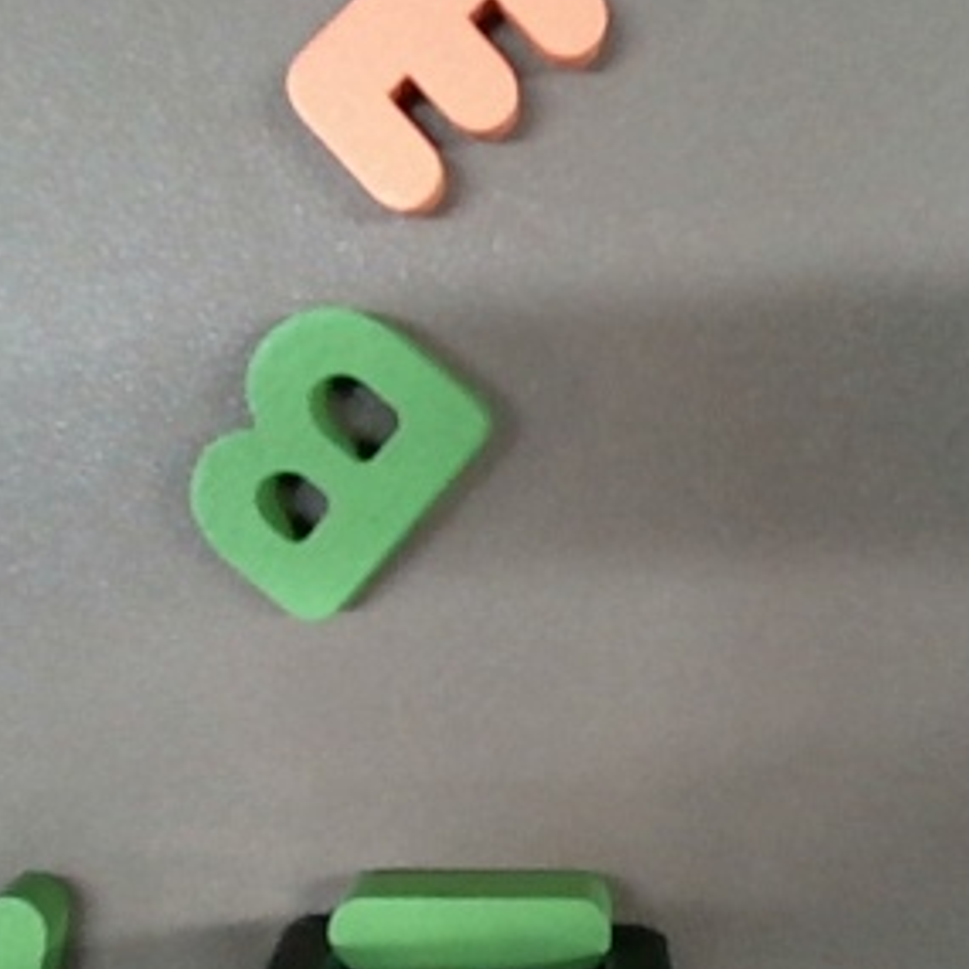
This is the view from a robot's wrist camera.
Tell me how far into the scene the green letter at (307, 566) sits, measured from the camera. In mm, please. approx. 147 millimeters
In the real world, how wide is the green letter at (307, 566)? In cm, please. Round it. approx. 3 centimeters
